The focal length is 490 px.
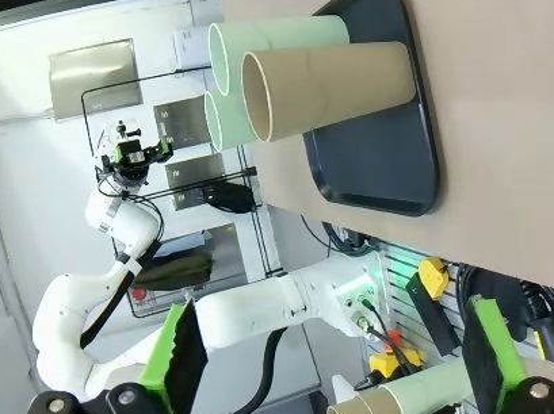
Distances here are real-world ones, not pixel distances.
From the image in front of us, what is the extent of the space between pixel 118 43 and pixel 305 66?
13.334 feet

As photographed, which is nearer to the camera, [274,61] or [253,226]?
[274,61]

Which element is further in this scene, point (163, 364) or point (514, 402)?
point (163, 364)

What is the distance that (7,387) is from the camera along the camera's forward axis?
314.8 centimetres

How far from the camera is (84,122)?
13.022 ft

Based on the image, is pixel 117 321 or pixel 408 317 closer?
pixel 408 317

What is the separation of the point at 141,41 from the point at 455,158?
4.119m

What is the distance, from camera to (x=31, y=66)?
3.791m

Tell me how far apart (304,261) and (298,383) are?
4.607 ft

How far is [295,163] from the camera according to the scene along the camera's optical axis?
874mm

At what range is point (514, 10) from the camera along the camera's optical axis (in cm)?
31.5

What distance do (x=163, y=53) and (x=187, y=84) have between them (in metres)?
0.359

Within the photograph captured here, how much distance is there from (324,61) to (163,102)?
3.961m

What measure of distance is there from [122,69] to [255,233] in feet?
6.238

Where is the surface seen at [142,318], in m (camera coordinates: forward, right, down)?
(4.280, -1.222, 1.013)

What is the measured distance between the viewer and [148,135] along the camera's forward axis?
415.9cm

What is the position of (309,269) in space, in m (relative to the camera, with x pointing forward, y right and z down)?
(1.025, 0.067, 0.133)

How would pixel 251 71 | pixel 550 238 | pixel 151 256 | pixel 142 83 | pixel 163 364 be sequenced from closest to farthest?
1. pixel 163 364
2. pixel 550 238
3. pixel 251 71
4. pixel 151 256
5. pixel 142 83

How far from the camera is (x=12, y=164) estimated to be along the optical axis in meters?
3.818

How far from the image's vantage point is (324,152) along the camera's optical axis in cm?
73.7

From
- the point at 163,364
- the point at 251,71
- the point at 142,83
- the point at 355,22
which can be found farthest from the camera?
the point at 142,83

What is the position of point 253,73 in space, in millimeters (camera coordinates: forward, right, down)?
(465, -24, -129)

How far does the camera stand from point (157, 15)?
408.0 cm
